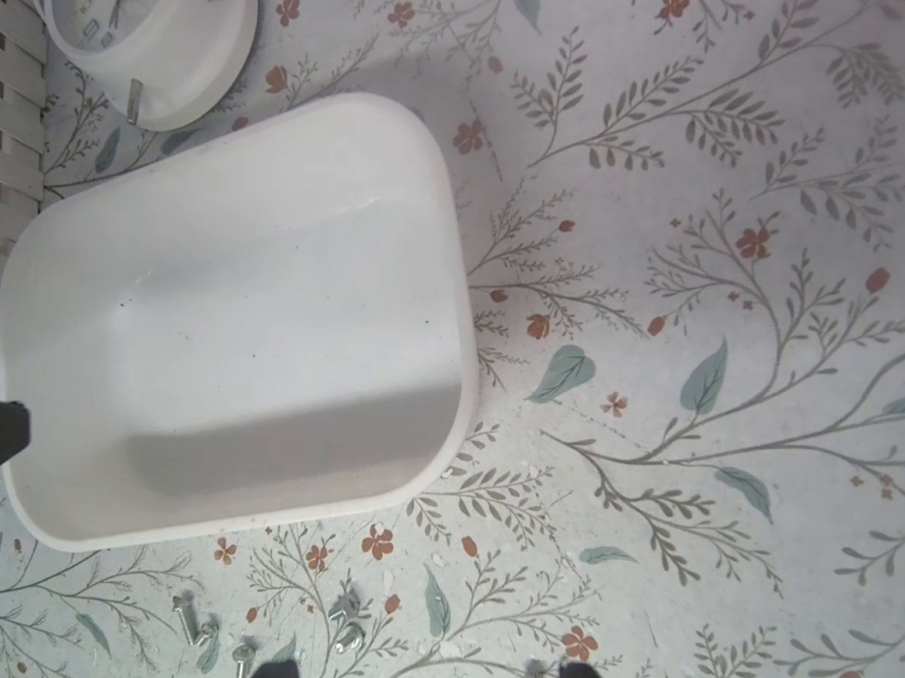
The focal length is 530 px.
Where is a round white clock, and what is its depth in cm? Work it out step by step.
Location: (145, 7)
Opposite edges: (49, 33), (254, 33)
Size in the image = 254 - 49 = 205 px
Actual size ≈ 11.3 cm
Depth = focal length × actual size / size in the image = 530 × 11.3 / 205 = 29.2 cm
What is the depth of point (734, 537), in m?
0.22
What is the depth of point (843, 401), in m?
0.22
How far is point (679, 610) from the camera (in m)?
0.23
